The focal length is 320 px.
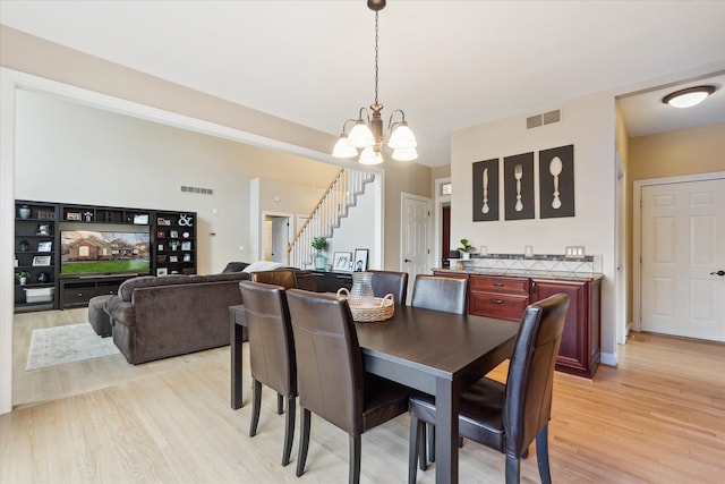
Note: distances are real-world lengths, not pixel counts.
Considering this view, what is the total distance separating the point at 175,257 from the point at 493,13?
7809mm

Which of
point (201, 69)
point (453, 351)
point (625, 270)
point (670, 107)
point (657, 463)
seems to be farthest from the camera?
point (625, 270)

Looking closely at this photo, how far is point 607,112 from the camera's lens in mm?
3250

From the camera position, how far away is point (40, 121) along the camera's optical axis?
6074mm

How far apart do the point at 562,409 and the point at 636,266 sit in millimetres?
3308

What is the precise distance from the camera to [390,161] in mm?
5348

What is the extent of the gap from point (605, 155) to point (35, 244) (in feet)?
30.1

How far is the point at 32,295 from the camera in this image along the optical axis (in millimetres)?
5859

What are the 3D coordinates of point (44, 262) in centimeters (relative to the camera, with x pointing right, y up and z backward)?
(-605, -39, -614)

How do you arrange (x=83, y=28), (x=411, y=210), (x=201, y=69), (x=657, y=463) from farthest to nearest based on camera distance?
(x=411, y=210)
(x=201, y=69)
(x=83, y=28)
(x=657, y=463)

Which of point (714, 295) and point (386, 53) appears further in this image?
point (714, 295)

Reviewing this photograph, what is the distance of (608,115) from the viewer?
3.24 metres

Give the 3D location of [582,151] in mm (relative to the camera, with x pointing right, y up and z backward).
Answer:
(2312, 951, -3385)

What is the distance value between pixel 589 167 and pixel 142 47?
4279 millimetres

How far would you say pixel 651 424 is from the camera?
2184 mm

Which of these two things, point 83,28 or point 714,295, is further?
point 714,295

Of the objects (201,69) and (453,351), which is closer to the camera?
(453,351)

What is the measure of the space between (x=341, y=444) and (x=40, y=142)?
7.83 metres

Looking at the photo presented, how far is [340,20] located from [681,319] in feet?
17.6

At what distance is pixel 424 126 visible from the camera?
4.28 metres

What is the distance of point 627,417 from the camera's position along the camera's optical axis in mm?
2273

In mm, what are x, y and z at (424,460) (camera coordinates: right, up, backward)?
(338, -1196, -1764)

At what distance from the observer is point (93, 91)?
2.65 metres
